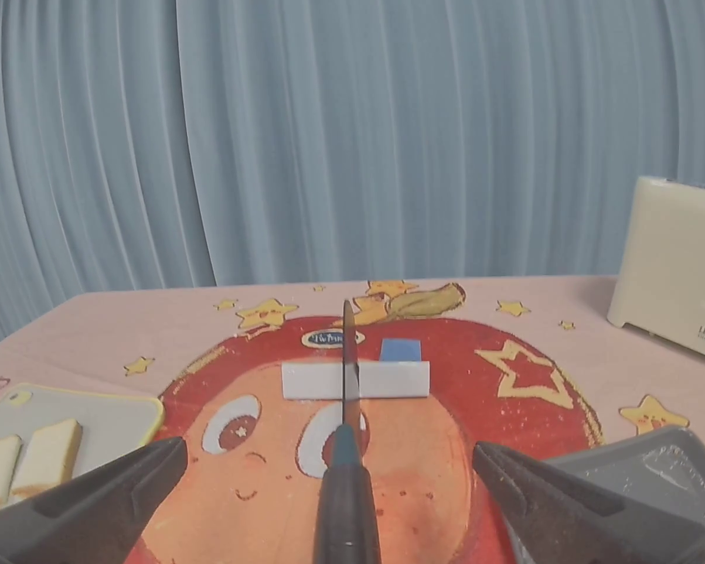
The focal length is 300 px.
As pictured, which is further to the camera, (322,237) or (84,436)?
(322,237)

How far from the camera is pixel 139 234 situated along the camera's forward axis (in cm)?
102.5

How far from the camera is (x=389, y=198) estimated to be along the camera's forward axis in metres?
0.871

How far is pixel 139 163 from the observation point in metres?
0.898

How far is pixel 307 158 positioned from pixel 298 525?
0.904m

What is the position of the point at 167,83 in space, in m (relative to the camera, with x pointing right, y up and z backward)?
(-0.587, 0.655, -0.781)

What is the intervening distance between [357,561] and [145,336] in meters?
0.392

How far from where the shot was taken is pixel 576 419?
7.05 inches

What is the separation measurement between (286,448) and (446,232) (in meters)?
0.811

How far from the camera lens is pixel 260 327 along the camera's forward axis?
352 millimetres

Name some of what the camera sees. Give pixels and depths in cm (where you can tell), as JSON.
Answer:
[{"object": "knife", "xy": [345, 536], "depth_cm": 8.0}, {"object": "grey tray", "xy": [658, 471]}]

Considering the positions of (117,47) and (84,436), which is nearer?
(84,436)

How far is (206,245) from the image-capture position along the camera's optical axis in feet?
3.273

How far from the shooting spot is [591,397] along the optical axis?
19.5 centimetres

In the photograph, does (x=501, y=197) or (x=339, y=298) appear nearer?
(x=339, y=298)

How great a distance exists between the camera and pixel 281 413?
0.218m

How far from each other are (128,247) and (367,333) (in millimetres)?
1194

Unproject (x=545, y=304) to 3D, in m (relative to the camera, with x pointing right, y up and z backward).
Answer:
(0.239, -0.026, -0.342)
